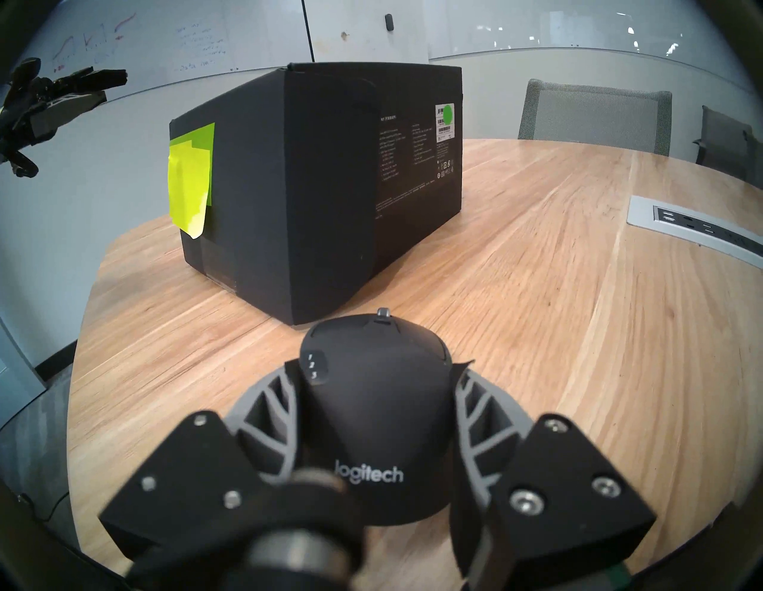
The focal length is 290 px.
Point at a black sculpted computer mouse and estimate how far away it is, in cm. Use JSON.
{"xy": [377, 419], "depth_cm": 8.7}
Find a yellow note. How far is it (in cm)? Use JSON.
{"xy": [189, 163], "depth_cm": 23.8}
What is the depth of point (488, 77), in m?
2.193
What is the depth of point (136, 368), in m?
0.183
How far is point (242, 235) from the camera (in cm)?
20.3
